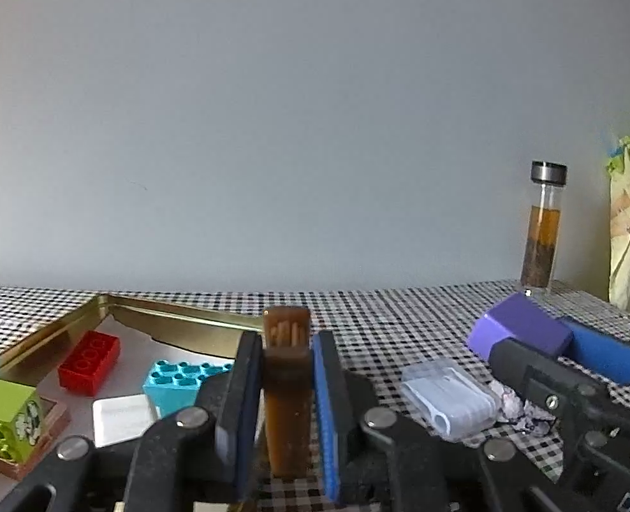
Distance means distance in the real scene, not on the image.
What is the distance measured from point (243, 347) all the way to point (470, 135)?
55.1 cm

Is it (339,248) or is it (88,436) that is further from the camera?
(339,248)

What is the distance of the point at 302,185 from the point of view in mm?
515

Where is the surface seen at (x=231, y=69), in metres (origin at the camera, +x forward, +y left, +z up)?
(0.457, 0.105, 0.241)

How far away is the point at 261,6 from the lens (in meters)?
0.44

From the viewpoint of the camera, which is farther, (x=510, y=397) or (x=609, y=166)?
(x=609, y=166)

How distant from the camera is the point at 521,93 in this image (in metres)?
0.55

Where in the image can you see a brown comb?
[287, 383]

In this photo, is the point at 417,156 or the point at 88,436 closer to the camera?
the point at 88,436

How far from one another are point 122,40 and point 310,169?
316mm

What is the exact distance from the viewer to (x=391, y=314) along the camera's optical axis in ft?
1.56

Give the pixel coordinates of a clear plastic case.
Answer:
(451, 399)

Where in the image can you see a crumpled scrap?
(521, 409)

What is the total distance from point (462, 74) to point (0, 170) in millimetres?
705

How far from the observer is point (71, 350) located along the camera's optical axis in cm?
27.3

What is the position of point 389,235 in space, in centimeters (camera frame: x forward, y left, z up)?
(55.8, -10.8, 2.9)

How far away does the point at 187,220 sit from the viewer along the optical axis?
49.6cm

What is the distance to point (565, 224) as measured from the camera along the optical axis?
632 mm

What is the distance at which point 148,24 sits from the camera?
1.365ft

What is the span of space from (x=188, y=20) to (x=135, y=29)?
0.240 ft
